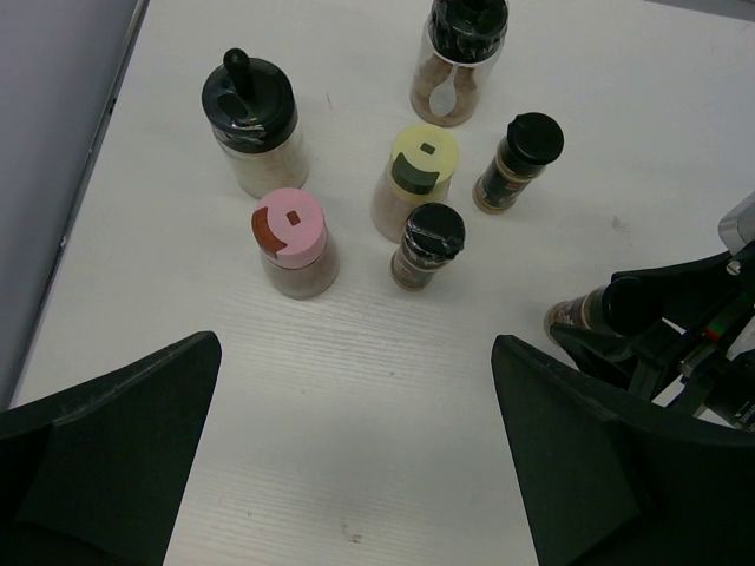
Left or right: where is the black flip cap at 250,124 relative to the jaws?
Left

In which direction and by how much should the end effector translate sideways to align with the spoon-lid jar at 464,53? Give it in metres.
0.072 metres right

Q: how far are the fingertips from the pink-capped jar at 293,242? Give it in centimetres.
Around 15.6 centimetres

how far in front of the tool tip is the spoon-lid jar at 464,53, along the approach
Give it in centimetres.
Around 27.4 centimetres

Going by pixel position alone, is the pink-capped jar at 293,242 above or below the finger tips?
Above

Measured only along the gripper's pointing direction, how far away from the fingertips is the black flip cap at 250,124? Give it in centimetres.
Around 19.4 centimetres

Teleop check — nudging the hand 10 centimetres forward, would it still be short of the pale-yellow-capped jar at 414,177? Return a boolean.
True

